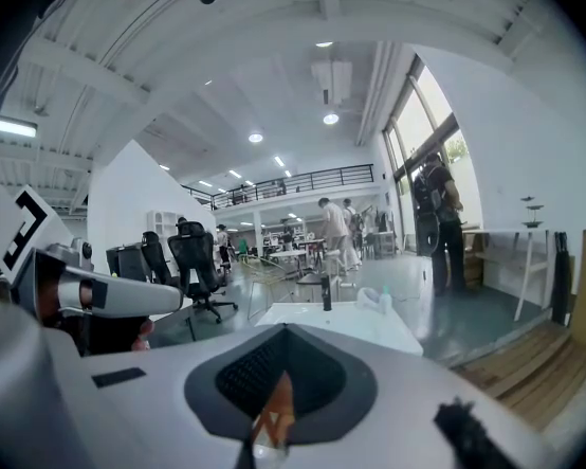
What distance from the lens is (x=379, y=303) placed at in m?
0.61

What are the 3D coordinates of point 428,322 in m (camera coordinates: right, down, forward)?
(1.212, 0.754, 1.032)

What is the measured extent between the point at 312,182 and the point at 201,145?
17.134 ft

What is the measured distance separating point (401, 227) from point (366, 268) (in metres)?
2.52

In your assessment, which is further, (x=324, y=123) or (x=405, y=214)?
(x=324, y=123)

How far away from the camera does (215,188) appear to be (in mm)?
7766

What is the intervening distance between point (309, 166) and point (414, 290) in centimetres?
631.9

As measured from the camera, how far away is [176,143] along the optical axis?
5.46 meters

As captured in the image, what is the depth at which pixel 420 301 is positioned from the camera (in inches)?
56.68

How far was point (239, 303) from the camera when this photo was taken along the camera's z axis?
2.11 meters

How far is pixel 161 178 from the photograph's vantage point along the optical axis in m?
3.38

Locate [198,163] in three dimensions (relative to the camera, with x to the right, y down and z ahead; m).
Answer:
(-4.817, -3.705, 7.103)

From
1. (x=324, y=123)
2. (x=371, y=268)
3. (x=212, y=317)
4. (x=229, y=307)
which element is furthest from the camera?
(x=324, y=123)

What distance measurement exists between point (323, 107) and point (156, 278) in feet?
21.65

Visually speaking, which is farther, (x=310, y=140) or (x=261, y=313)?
(x=310, y=140)

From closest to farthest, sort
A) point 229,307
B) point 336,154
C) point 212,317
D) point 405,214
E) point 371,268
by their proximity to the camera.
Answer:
1. point 212,317
2. point 229,307
3. point 371,268
4. point 405,214
5. point 336,154

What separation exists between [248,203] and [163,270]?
5.41m

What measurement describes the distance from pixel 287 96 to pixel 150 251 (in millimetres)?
5694

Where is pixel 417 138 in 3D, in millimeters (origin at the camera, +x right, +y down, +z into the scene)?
(3081, -2436, 3069)

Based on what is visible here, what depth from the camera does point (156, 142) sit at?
16.287 ft

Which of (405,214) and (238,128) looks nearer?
(405,214)

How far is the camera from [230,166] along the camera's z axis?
25.271 ft

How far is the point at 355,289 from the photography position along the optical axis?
2163 mm
